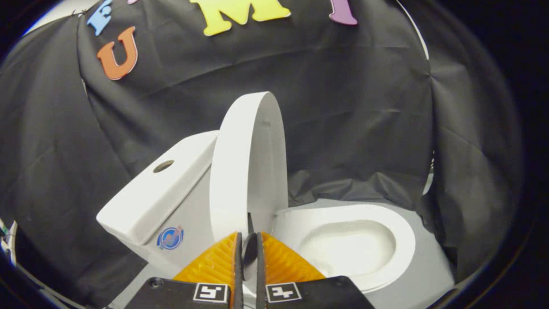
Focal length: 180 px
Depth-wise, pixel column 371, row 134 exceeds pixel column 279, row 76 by fourteen centimetres.
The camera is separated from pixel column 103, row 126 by eighty-three centimetres.
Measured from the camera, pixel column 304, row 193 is one hundred twenty-three centimetres away.
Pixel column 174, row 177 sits twenty-seven centimetres from the camera.
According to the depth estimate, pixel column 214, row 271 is eight centimetres from the camera.
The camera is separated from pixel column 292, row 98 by eighty-eight centimetres.
